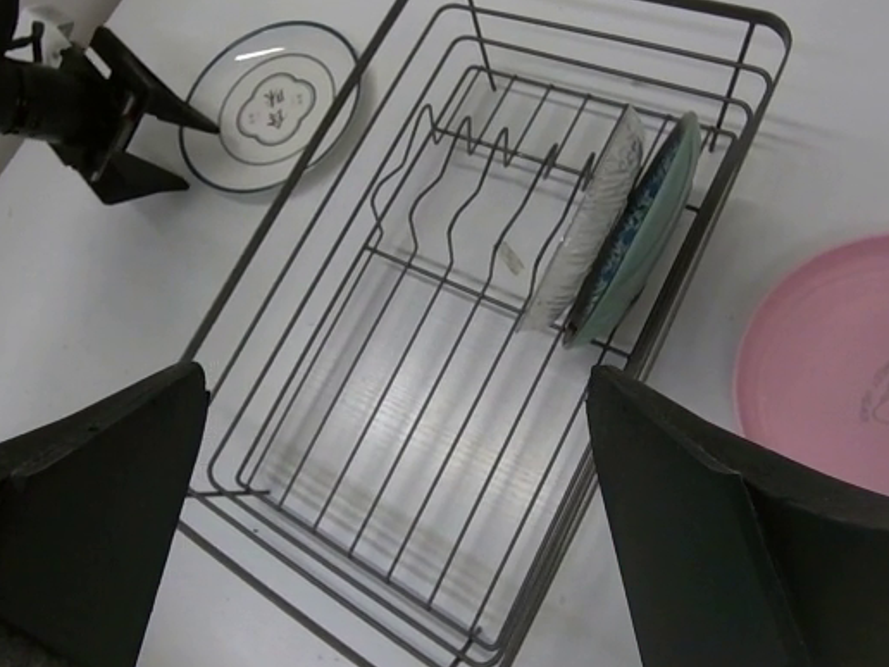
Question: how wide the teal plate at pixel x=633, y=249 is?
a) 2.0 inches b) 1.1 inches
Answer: b

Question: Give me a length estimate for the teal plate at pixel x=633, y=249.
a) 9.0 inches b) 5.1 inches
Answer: b

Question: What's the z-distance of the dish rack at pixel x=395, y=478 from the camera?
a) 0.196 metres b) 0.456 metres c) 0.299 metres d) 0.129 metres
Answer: b

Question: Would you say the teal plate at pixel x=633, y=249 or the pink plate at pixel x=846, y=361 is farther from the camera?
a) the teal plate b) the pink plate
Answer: b

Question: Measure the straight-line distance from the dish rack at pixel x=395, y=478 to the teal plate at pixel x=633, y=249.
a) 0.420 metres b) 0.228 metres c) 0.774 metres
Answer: b

